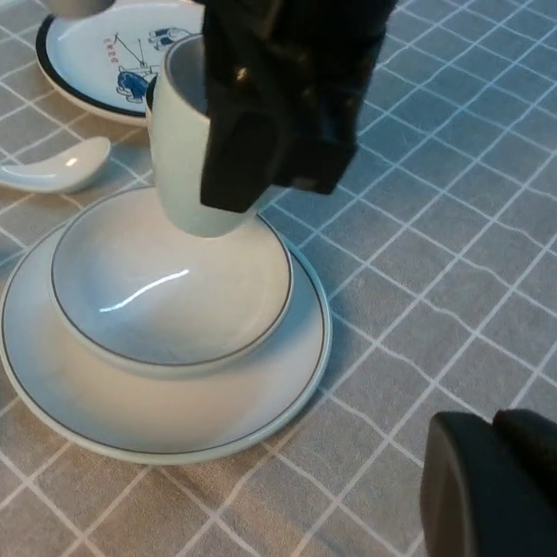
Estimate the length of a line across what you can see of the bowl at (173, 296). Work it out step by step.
True span ≈ 12.3 cm
Edges: (54, 256), (281, 318)
Apparent span = sqrt((281 - 54)^2 + (318 - 256)^2) = 235 px
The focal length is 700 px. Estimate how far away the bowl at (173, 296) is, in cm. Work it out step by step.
Distance = focal length * true span / apparent span = 700 * 12.3 / 235 = 36.6 cm
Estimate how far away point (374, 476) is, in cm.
35.2
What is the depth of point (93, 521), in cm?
32.7
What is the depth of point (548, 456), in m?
0.10
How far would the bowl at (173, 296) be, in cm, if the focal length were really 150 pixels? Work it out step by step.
Distance = focal length * true span / apparent span = 150 * 12.3 / 235 = 7.9 cm
